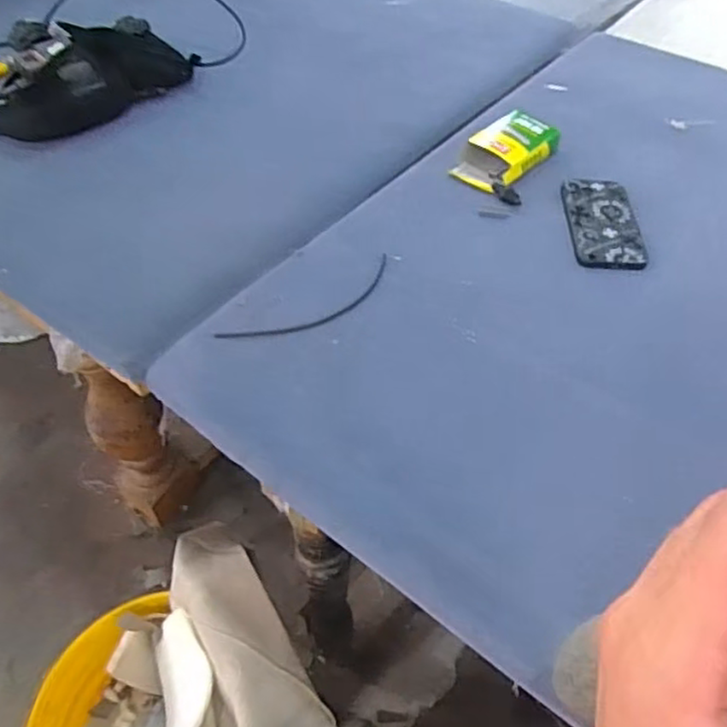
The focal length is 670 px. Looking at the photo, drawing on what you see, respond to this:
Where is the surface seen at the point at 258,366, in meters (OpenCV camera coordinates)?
(-0.107, 0.003, 0.685)

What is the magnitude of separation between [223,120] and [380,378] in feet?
1.693

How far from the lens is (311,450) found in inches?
24.37

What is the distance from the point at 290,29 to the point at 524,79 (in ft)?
1.284

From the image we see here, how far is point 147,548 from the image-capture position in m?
1.353

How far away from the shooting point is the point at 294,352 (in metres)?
0.699

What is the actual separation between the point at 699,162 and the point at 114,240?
74.4 centimetres

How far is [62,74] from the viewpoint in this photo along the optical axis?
93.2cm

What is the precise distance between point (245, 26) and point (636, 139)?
2.107 feet

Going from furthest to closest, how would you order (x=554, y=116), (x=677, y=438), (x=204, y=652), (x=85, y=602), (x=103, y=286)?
(x=85, y=602) > (x=554, y=116) > (x=204, y=652) > (x=103, y=286) > (x=677, y=438)

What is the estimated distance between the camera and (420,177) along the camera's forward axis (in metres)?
0.888

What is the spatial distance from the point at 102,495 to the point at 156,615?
527 mm

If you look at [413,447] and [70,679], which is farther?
[70,679]

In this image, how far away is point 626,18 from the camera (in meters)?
1.522

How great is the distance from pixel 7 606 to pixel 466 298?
1.092m

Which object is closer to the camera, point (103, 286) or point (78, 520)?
point (103, 286)

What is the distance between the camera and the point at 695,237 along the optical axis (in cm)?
78.7

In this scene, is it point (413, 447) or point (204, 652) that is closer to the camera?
point (413, 447)

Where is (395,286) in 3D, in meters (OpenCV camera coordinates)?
(0.035, -0.086, 0.754)

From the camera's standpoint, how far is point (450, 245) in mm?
797

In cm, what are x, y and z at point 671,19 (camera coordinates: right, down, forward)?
(67.7, -75.6, 148.0)

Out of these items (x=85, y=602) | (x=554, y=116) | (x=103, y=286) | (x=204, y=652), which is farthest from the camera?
(x=85, y=602)

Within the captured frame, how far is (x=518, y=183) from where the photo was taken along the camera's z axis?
2.834 feet
